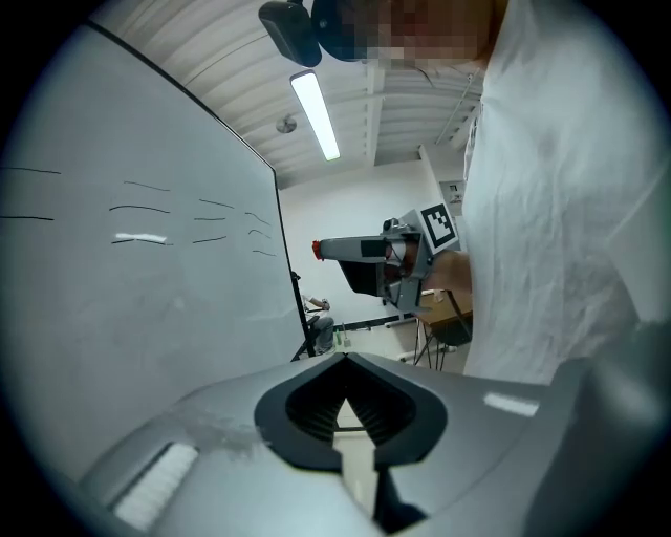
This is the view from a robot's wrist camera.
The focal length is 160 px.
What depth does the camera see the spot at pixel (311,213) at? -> About 8.8 ft from the camera.
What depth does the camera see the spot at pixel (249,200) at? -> About 1.6 ft from the camera.
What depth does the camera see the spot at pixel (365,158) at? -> About 8.3 ft from the camera.
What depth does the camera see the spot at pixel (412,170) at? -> About 8.3 ft from the camera.
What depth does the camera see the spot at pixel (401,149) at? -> About 7.9 ft from the camera.
